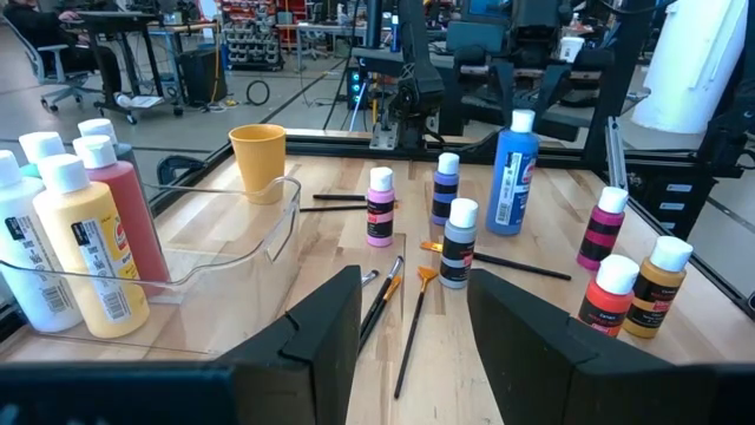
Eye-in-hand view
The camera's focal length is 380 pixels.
Q1. For a vector drawn from the white cap at (673, 252) to the orange cup at (257, 139) in image coordinates, does its horizontal component point left or right?
(a) left
(b) right
A1. a

Q2. Seen from behind a backlit sign showing this photo, does the orange cup at (257, 139) appear to the right or left of the blue paint bottle at (517, 139)?
(a) right
(b) left
A2. a

Q3. Suppose the white cap at (673, 252) leans over sideways onto the blue paint bottle at (517, 139). Which side of the white cap at (673, 252) should be propped, right or left, camera's view?
(a) left
(b) right
A3. a

Q4. Would the orange cup at (257, 139) have a bigger row number than the white cap at (673, 252) in an image array where row 0 is the top?
(a) yes
(b) no
A4. b

